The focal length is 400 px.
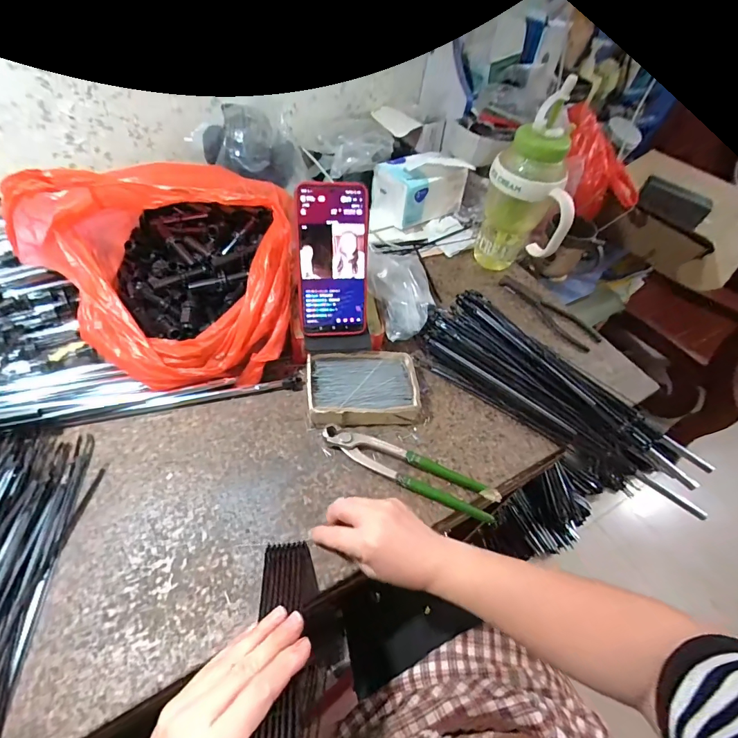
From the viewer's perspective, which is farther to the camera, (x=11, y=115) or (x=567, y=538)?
(x=567, y=538)

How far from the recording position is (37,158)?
55.1 cm

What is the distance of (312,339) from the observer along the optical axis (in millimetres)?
470

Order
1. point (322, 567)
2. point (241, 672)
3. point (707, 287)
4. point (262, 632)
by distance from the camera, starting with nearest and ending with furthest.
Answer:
point (241, 672)
point (262, 632)
point (322, 567)
point (707, 287)

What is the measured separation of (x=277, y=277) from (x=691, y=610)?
65.28 inches

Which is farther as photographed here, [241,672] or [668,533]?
[668,533]

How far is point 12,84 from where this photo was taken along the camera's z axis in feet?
1.60

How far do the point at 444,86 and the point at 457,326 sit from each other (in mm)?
493

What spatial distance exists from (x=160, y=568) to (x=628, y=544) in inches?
52.65

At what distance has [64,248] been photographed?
413 millimetres

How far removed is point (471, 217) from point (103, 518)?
2.335 ft

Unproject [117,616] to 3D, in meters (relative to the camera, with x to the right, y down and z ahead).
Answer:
(-0.212, 0.208, 0.334)

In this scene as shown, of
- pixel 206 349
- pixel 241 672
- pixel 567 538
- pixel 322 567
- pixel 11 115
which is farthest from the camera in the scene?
pixel 567 538

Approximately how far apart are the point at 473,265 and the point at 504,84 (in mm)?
339

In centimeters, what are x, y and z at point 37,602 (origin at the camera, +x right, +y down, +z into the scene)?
(-27.8, 19.6, 33.2)

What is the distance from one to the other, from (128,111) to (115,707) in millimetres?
697

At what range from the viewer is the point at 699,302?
941 millimetres

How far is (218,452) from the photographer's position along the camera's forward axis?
1.414 feet

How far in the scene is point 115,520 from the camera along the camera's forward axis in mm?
379

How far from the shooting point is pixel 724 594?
3.972 feet

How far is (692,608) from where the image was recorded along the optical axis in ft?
4.13

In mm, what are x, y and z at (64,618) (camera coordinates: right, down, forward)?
(-253, 207, 329)

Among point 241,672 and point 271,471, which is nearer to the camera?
point 241,672
